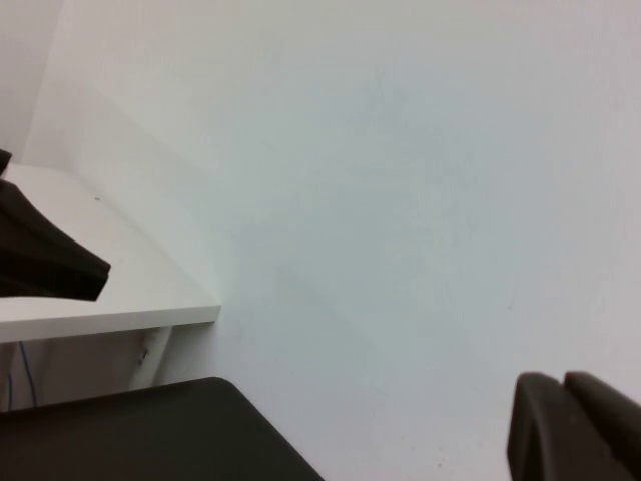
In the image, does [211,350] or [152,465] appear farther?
[211,350]

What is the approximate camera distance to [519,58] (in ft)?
2.299

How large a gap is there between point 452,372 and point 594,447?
69.7 centimetres

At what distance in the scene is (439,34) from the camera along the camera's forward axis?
0.768 metres

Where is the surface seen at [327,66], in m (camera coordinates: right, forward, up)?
(0.021, 0.892, 0.267)

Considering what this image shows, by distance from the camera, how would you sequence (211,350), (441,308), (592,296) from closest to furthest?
1. (592,296)
2. (441,308)
3. (211,350)

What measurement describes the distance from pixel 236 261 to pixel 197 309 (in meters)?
0.106

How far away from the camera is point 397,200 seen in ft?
2.655

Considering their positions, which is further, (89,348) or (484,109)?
(89,348)

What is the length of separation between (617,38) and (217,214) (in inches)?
26.38

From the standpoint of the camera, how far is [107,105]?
4.280 feet

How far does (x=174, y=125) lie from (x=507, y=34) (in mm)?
658

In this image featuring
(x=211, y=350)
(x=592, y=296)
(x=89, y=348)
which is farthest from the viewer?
(x=89, y=348)

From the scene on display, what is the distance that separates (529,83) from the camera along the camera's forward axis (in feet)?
2.275

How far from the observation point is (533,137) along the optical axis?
68.9cm

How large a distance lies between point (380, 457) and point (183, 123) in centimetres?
68.5

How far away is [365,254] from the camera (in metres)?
0.847

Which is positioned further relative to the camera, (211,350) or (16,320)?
(211,350)

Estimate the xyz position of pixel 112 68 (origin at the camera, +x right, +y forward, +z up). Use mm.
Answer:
(-424, 1292, 380)

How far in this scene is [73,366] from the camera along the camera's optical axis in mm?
1303

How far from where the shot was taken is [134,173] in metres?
1.243

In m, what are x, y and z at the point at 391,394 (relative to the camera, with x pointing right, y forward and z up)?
(0.106, 0.819, -0.198)

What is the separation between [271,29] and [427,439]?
662 millimetres
